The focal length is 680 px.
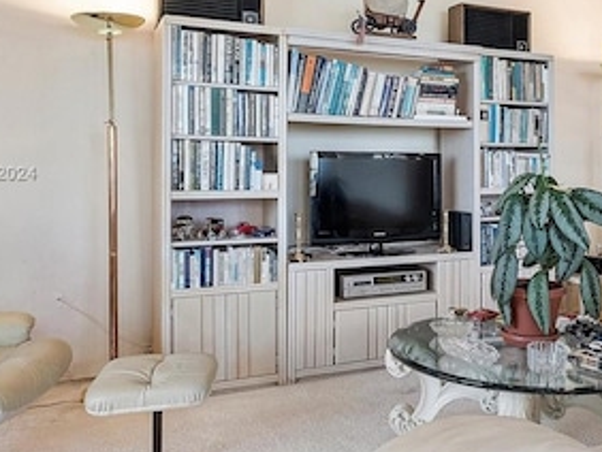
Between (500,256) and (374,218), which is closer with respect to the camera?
(500,256)

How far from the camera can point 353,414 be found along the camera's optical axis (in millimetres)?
3090

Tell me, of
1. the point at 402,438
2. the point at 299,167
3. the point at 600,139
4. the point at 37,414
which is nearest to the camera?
the point at 402,438

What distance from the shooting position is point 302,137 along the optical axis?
3988 mm

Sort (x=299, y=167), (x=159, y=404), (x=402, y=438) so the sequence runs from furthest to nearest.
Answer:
(x=299, y=167)
(x=159, y=404)
(x=402, y=438)

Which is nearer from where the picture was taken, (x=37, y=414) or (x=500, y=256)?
(x=500, y=256)

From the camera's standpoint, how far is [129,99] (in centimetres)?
377

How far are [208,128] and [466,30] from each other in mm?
1659

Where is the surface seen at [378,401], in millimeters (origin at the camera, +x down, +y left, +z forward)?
(816, -378, 3225)

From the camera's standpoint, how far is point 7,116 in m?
3.64

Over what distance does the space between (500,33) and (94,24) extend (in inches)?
91.1

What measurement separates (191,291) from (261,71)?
115 centimetres

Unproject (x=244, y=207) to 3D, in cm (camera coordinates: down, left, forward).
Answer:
(-11, 29, 391)

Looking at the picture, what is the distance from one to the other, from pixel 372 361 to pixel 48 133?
79.5 inches

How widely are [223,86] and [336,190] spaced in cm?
81

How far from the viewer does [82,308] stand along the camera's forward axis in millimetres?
3806

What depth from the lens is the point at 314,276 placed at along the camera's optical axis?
3611 mm

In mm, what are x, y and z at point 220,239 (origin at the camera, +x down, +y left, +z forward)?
(60, 373, 3570)

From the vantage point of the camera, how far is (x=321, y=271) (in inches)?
142

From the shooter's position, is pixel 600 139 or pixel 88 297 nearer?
pixel 88 297

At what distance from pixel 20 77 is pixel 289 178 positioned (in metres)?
1.40

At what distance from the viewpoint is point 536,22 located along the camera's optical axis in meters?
4.53

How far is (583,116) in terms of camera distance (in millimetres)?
4711
